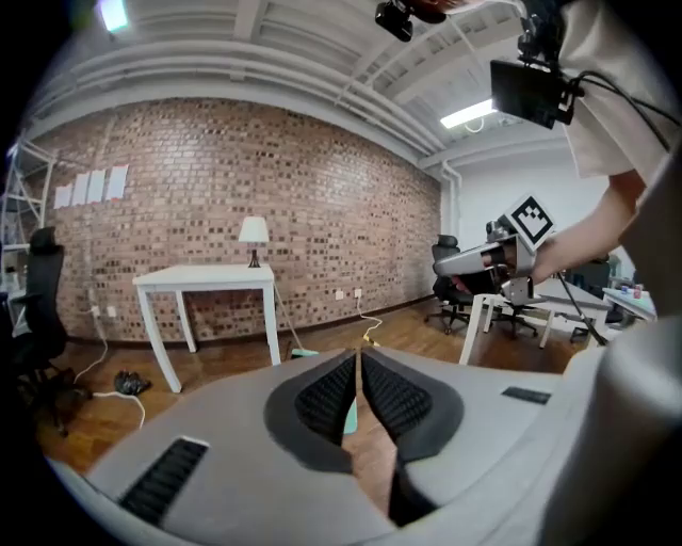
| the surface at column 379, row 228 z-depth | 1.9 m. |
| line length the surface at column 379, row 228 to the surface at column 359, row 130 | 1.2 m. |
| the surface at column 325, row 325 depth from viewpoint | 1.7 m. |
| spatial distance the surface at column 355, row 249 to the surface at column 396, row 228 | 0.7 m. |
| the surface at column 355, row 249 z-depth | 1.8 m. |
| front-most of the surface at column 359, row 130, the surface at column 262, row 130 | The surface at column 262, row 130. |
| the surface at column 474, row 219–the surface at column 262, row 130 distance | 3.0 m. |
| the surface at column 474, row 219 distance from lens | 2.2 m. |
